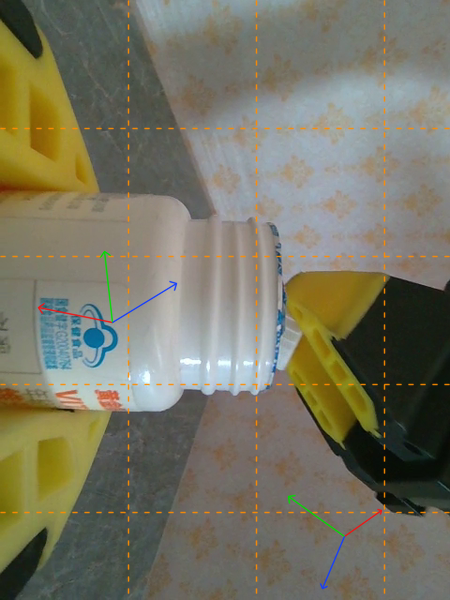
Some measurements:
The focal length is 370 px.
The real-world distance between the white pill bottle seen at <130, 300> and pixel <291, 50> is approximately 520 mm.
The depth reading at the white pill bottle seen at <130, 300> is 54 mm.
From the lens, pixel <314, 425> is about 693 mm away.
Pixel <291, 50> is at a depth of 460 mm.
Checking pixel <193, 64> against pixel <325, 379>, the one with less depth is pixel <325, 379>.
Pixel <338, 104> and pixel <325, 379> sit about 451 mm from each other.
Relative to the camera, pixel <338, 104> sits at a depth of 495 mm.
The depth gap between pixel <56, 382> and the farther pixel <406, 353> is 69 mm.
